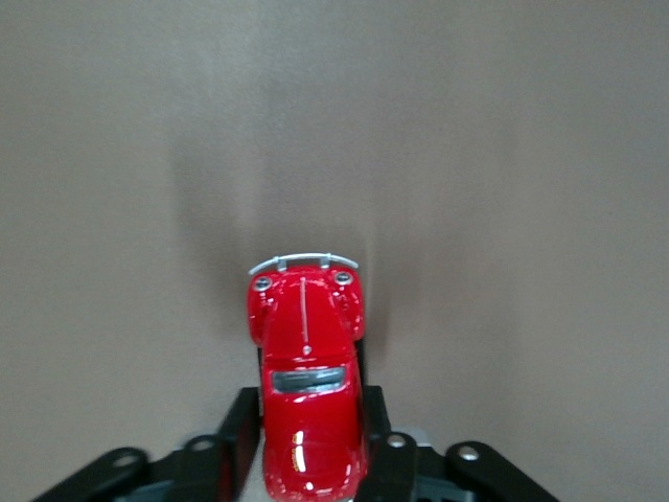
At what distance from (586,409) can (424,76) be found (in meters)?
0.166

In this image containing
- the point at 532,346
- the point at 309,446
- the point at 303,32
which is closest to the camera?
the point at 309,446

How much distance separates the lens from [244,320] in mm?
171

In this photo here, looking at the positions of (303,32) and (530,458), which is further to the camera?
(530,458)

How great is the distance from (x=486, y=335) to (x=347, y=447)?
7.9 centimetres

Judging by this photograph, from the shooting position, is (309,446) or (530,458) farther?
(530,458)

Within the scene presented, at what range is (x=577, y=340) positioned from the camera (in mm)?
181

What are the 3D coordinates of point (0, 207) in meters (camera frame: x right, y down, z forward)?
(-0.135, -0.019, 0.160)

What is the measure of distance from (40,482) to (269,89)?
19.5 centimetres

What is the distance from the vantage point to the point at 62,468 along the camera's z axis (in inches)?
6.91

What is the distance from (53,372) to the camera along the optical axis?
170mm

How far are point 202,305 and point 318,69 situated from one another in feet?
0.352

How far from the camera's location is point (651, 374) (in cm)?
18.5

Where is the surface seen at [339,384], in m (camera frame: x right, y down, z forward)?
(0.001, 0.045, 0.141)

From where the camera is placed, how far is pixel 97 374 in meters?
0.171

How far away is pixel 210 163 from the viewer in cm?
16.3

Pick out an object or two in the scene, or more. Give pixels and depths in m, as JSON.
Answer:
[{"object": "red beetle toy", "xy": [306, 375], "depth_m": 0.140}]

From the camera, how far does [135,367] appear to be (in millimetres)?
172
